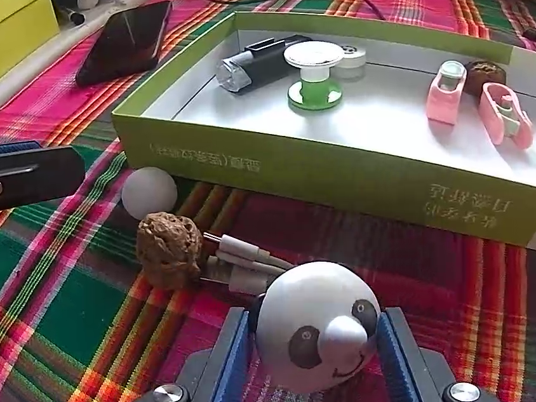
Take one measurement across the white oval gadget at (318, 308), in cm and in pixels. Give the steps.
True span ≈ 4.1 cm
Edges: (311, 392), (322, 262)
Span in the image = √((322 - 311)² + (392 - 262)²) = 130 px
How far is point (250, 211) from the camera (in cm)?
17.7
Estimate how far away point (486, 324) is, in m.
0.136
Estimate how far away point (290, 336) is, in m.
0.110
